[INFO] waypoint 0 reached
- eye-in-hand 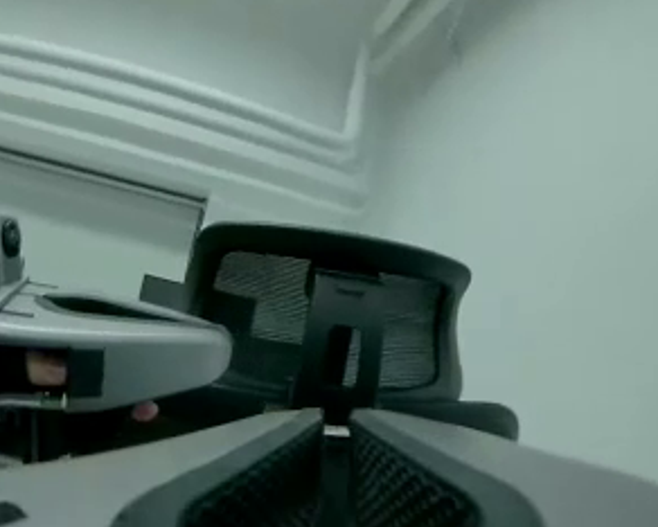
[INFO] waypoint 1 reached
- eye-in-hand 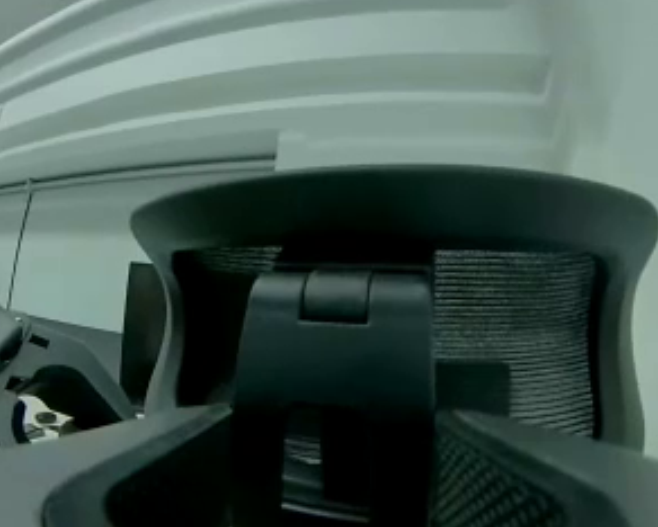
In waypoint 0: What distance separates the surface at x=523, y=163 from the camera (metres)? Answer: 1.21 meters
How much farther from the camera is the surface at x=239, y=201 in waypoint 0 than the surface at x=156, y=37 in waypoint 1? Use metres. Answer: 1.01 meters
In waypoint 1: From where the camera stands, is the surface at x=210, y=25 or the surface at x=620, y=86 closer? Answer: the surface at x=620, y=86
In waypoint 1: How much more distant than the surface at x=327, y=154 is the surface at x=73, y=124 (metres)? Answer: 0.32 meters
